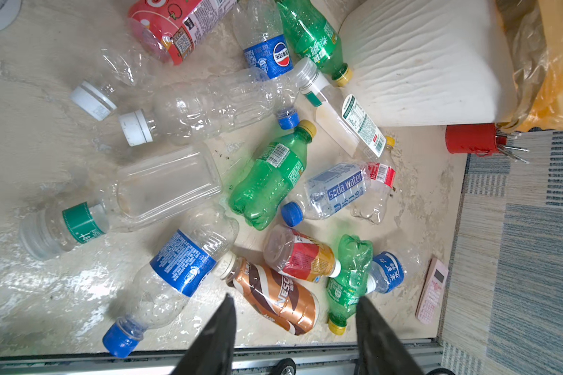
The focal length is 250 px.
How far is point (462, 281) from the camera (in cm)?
74.1
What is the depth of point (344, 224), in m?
0.467
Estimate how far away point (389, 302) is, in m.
0.562
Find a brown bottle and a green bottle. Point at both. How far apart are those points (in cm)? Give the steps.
Brown bottle: at (276, 295), depth ≈ 32.0 cm
Green bottle: at (259, 193), depth ≈ 30.6 cm
Offset across the image ≈ 12.7 cm
Depth offset = 32.0 - 30.6 = 1.4 cm
Total distance = √(offset across the image² + depth offset²) = √(12.7² + 1.4²) = 12.8 cm
